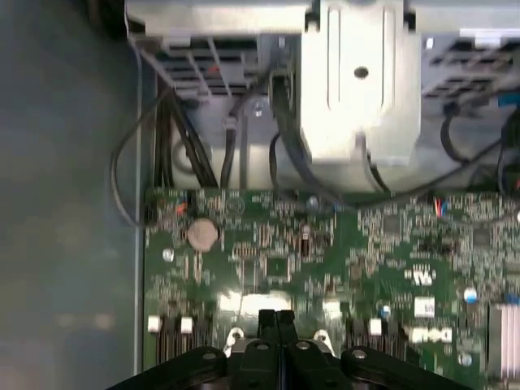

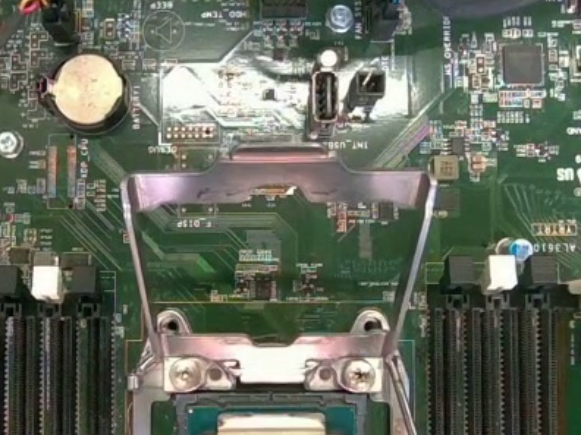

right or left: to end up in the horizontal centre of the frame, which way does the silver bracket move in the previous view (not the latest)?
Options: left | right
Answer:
left
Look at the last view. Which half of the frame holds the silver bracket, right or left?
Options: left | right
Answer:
left
